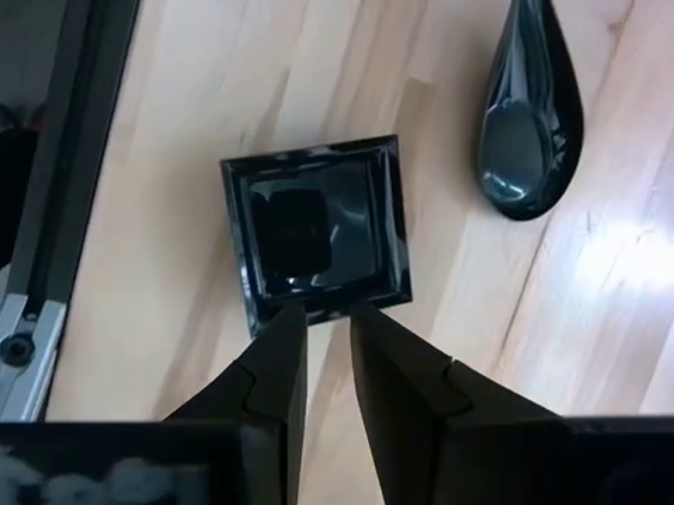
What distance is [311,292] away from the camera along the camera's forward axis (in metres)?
0.16

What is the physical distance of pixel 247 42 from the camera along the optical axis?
6.01 inches

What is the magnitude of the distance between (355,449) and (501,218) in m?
0.12

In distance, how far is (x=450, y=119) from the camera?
0.18 meters

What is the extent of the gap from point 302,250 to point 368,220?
2.6cm

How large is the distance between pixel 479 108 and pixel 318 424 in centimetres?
14.3

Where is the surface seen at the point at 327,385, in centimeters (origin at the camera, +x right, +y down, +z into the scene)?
(-0.4, 5.4, 18.7)

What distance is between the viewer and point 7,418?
0.419 ft

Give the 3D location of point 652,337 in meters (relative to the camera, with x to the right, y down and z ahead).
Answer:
(0.155, 0.042, 0.240)

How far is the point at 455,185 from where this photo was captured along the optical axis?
189 mm

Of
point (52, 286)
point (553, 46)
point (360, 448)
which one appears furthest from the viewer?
point (360, 448)

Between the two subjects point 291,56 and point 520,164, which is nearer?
point 291,56

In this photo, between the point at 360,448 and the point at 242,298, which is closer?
the point at 242,298

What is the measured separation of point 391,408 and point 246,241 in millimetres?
87

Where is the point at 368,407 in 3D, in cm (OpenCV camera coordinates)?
(0.6, 3.1, 9.3)

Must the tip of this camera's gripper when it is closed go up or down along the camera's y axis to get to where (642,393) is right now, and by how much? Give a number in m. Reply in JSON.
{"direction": "down", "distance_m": 0.054}

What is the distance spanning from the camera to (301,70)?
0.16 metres

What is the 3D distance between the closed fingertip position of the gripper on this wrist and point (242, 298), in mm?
69

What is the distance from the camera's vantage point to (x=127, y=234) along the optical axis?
0.15 meters

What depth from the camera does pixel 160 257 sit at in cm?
15.6

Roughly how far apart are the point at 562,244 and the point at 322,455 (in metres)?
0.14

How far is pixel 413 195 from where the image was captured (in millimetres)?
184

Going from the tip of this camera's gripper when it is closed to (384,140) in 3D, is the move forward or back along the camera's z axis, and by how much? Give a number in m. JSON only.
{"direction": "forward", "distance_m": 0.050}

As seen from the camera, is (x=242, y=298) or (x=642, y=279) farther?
(x=642, y=279)

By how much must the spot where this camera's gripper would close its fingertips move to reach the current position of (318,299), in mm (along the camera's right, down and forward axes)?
(-8, -1, 53)

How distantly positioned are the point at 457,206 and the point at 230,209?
9.4 cm

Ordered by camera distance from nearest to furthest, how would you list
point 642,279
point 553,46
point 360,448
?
point 553,46
point 360,448
point 642,279
